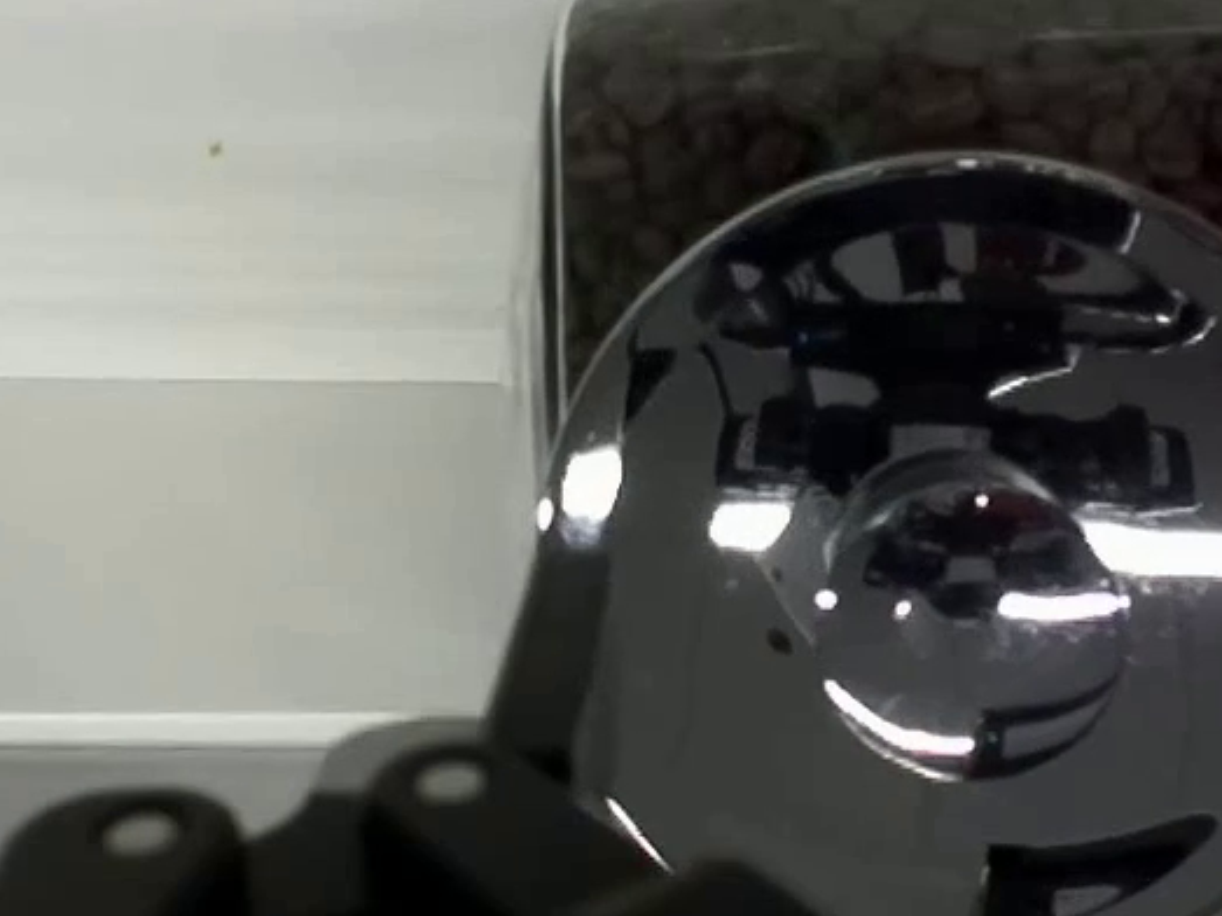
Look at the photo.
Query: The shiny round chrome lid located at <961, 501> needs to end up where the shiny central knob located at <973, 606> is; how far left/right, up/down and forward/back should it go by the camera's axes?
Result: 2mm right; 15mm down; 1mm forward
Query: Would you say the shiny central knob is narrower than 20mm? (Y/N)
Result: N
